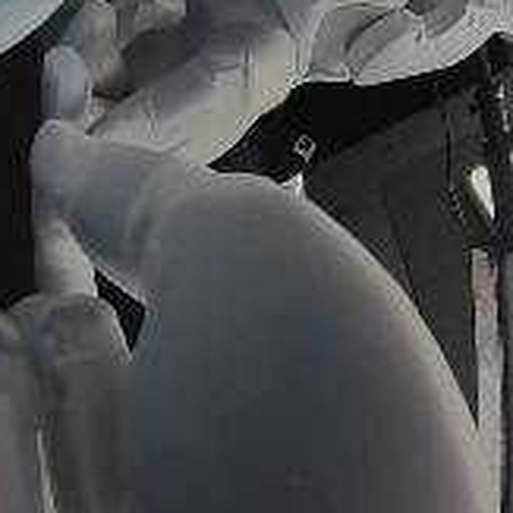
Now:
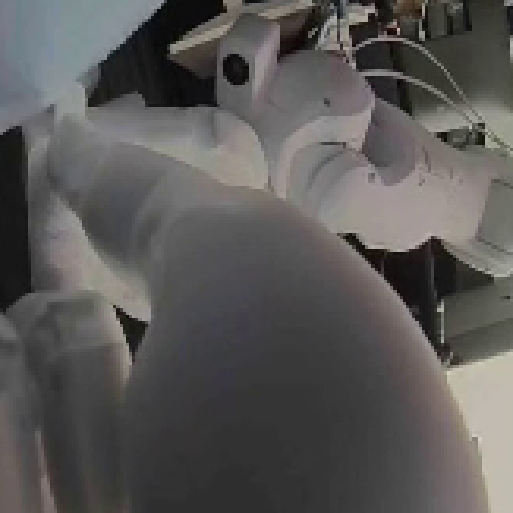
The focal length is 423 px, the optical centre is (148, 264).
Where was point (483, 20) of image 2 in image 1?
out of view
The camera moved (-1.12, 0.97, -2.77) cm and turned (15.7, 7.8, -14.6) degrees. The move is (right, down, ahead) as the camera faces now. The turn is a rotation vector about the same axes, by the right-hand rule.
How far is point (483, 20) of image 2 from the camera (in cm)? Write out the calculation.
In image 1: out of view, so can't triangulate
Depth by eye: about 107.7 cm
